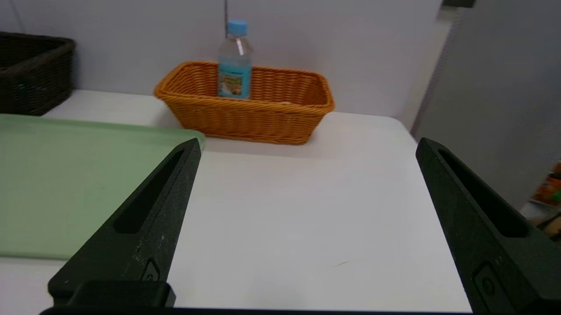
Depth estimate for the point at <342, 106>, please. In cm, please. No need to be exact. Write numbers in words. sixty-five centimetres
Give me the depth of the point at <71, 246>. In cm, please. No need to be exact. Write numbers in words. twenty-nine centimetres
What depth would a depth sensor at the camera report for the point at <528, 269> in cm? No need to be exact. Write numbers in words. six centimetres
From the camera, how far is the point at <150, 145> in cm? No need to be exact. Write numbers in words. forty-six centimetres
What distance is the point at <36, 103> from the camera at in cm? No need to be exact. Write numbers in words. fifty centimetres
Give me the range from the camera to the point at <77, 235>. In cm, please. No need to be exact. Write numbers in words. thirty-one centimetres
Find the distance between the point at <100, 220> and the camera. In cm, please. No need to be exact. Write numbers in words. thirty-three centimetres
